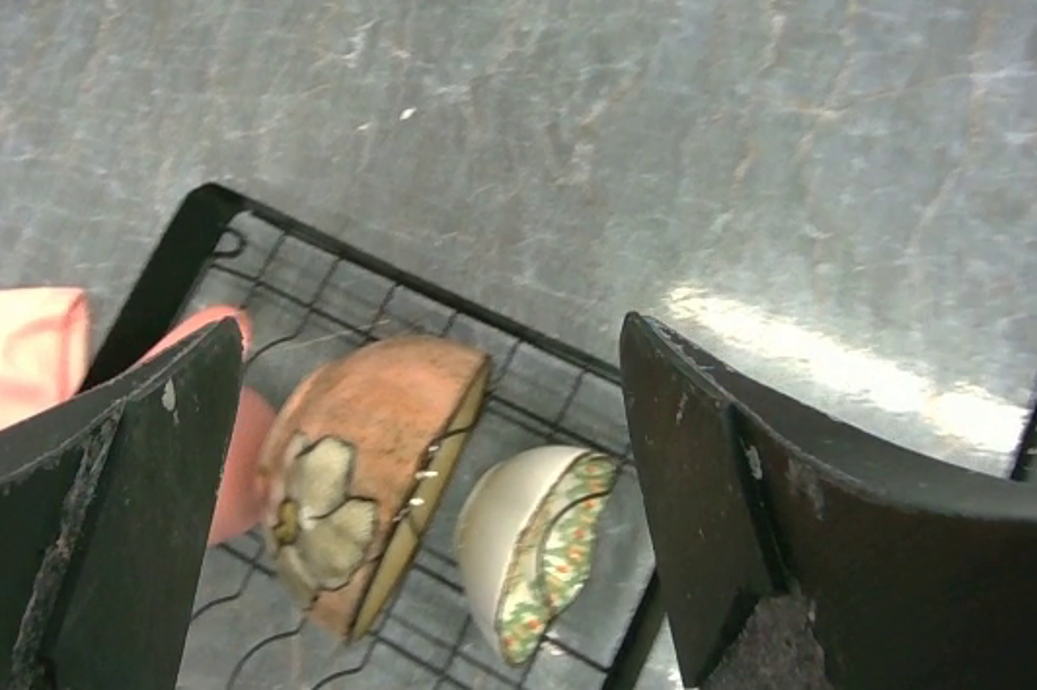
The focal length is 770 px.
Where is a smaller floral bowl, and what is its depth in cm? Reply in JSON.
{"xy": [525, 538], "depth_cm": 30.0}
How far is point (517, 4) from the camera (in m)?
0.458
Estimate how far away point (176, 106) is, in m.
0.478
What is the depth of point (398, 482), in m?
0.265
